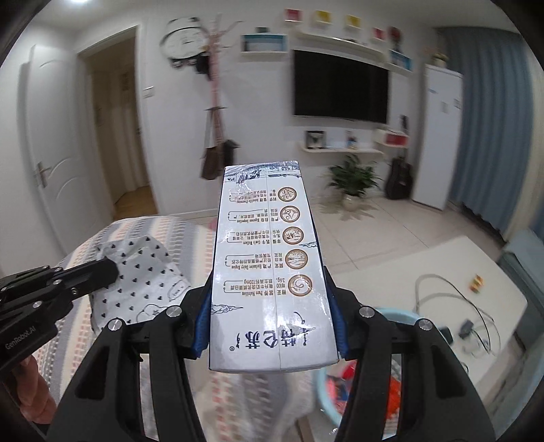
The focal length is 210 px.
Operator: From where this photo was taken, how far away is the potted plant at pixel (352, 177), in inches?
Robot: 71.8 inches
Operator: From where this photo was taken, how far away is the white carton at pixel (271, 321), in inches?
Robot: 3.1 inches
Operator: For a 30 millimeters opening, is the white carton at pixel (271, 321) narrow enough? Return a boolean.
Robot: false
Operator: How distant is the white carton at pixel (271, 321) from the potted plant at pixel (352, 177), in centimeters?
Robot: 195.0 centimeters
